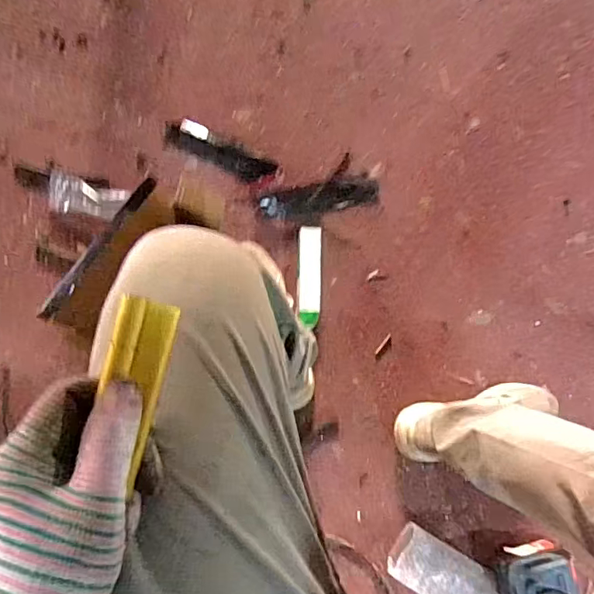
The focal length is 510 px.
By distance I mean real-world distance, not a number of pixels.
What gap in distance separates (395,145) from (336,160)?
0.118 m

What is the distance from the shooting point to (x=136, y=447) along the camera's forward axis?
0.875 ft

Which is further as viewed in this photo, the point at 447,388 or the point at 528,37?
the point at 528,37

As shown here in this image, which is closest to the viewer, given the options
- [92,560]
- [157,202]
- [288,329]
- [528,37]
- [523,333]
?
[92,560]

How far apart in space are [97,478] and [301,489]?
14.8cm

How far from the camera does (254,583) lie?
1.002 feet

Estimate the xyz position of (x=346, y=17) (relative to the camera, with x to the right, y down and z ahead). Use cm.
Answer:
(9.6, -54.6, 100.3)

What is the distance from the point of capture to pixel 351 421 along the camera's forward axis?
2.897 feet

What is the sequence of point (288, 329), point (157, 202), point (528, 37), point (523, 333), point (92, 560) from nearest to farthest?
point (92, 560) → point (288, 329) → point (157, 202) → point (523, 333) → point (528, 37)

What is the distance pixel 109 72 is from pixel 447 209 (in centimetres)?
67.9

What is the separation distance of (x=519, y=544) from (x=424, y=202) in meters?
0.613

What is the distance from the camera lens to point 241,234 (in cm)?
91.3

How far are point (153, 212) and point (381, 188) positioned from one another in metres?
0.415

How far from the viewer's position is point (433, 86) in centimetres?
100.5

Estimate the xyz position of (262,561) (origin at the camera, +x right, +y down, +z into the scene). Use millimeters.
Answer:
(-21, 160, 310)

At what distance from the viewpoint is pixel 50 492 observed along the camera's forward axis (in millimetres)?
239

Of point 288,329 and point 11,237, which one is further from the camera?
point 11,237

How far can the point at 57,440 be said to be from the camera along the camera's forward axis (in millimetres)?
255

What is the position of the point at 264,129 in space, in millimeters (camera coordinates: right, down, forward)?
(-61, -309, 945)

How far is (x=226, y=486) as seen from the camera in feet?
0.997

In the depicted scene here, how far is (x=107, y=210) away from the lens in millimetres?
887

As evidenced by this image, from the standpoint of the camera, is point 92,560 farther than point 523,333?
No

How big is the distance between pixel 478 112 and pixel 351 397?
1.990 ft
